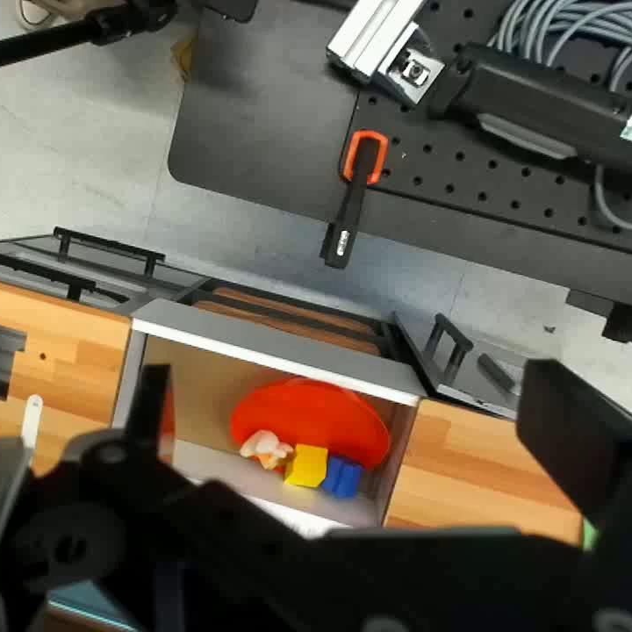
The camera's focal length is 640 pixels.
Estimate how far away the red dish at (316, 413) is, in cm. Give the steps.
Actual span: about 18.2 cm
Opposite edges: (237, 406), (388, 433)
Span in pixels = sqrt((388 - 237)^2 + (433 - 406)^2) = 153 px
Distance from the camera = focal length * actual span / span in pixels = 640 * 18.2 / 153 = 76.1 cm
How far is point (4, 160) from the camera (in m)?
1.403
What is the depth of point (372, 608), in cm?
7.1
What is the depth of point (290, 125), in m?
0.552
